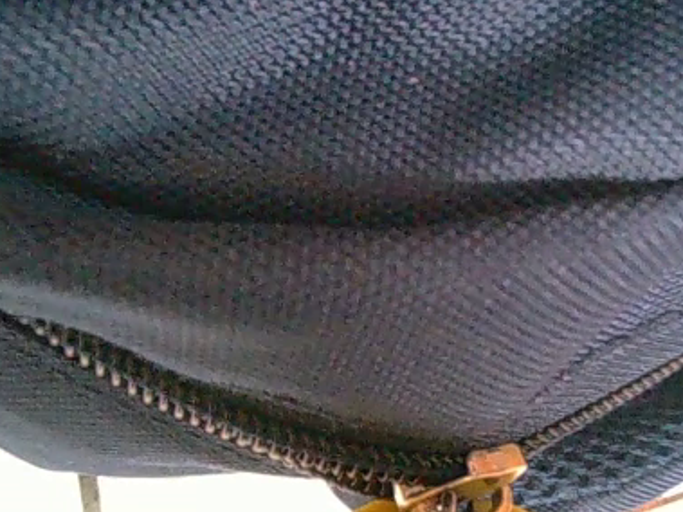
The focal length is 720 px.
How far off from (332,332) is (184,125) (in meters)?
0.024

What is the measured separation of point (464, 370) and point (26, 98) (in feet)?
0.158

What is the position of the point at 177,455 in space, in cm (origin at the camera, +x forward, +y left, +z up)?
(9.6, 2.1, -2.6)

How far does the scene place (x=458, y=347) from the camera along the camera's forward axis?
0.236 ft

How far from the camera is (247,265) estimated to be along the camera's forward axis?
0.229 ft

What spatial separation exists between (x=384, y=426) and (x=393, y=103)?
37 mm

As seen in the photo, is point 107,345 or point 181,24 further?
point 107,345

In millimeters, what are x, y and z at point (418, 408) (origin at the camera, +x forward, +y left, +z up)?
(78, -9, -17)

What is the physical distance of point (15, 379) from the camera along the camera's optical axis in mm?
93

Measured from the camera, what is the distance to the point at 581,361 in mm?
80

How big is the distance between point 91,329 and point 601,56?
5.7cm

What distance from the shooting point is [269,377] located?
3.07 inches

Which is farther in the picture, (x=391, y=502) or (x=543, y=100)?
(x=391, y=502)

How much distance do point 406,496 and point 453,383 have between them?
0.016m

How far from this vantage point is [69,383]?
9.1 cm

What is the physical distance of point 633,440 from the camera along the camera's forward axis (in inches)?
3.88

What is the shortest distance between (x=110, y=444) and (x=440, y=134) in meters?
0.063

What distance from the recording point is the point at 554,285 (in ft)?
0.223

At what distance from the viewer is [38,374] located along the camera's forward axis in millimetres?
91

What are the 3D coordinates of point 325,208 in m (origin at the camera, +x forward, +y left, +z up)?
(0.070, 0.001, 0.005)

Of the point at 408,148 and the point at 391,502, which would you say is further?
the point at 391,502
